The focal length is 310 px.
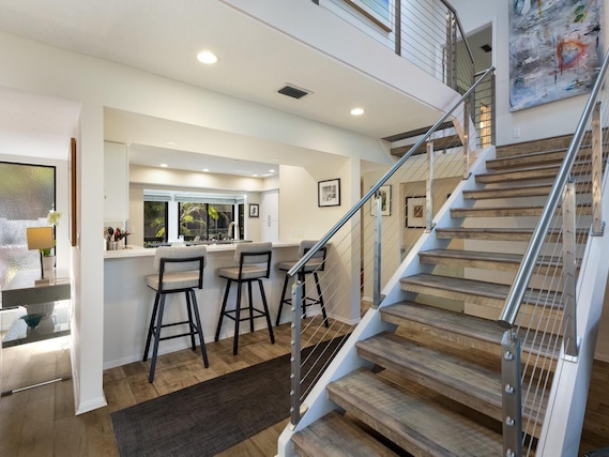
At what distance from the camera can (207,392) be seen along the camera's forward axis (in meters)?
2.37

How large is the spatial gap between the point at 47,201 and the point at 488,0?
671 centimetres

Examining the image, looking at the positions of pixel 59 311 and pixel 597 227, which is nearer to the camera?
pixel 597 227

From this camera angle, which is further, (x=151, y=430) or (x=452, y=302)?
(x=452, y=302)

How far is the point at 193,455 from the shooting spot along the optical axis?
1.75 m

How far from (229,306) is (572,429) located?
293cm

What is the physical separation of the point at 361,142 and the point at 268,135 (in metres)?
1.54

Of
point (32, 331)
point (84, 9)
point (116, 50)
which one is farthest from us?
point (32, 331)

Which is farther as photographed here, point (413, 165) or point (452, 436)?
point (413, 165)

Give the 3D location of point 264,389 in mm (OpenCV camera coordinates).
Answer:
(-312, 1255, 2437)

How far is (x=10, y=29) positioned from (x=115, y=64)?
0.55 meters

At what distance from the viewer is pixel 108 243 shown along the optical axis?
128 inches

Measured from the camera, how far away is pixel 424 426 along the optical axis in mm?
1462

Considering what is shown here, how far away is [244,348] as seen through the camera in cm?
317

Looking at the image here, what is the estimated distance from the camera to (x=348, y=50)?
2.34 meters

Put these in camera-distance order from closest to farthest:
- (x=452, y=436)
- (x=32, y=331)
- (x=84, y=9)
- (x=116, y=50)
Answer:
(x=452, y=436)
(x=84, y=9)
(x=116, y=50)
(x=32, y=331)

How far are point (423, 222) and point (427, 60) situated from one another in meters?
2.47

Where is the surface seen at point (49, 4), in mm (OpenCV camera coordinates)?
(-1355, -1190, 1629)

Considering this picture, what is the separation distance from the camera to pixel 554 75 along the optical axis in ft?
12.9

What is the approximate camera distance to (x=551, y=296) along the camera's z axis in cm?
192

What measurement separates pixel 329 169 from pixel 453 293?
2680 mm

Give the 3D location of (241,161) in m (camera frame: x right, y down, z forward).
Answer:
(-1.06, -1.12, 5.18)

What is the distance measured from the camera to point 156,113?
2.42 metres
